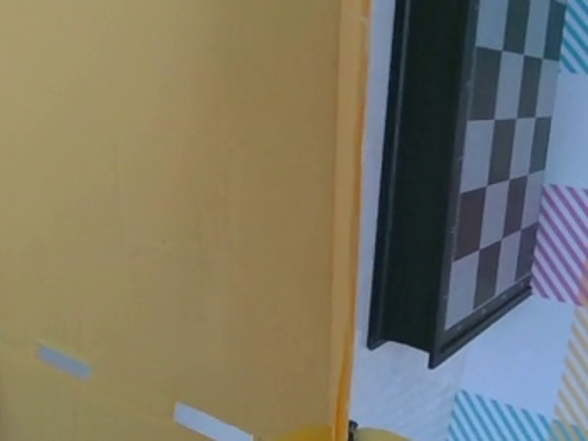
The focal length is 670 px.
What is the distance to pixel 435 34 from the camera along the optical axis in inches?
13.42

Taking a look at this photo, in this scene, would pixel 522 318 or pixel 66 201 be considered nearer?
pixel 66 201

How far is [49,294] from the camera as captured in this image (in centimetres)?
17.0

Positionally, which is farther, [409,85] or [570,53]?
[570,53]

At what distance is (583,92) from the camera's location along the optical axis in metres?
0.494

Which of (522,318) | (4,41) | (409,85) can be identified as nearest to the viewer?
(4,41)

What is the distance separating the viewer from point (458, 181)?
1.170 feet

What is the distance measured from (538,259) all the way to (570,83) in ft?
0.454

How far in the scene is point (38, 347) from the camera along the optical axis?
0.177 meters

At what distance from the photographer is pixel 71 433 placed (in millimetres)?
176

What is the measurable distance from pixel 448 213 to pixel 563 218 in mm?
190

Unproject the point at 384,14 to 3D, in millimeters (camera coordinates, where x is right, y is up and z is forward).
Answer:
(47, 107, 341)

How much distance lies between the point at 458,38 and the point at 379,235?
4.54 inches

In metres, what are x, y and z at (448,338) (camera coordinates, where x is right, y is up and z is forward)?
(0.091, -0.070, 0.386)

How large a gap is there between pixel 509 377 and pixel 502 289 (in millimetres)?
99

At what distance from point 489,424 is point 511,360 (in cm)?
5.5

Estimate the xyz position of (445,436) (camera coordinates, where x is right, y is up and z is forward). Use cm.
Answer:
(12.2, -17.5, 52.9)

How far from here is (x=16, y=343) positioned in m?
0.181

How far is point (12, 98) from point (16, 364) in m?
0.071

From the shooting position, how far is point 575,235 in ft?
1.611

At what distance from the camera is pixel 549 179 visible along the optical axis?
0.505 meters

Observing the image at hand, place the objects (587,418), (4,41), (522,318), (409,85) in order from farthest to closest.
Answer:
(522,318)
(587,418)
(409,85)
(4,41)
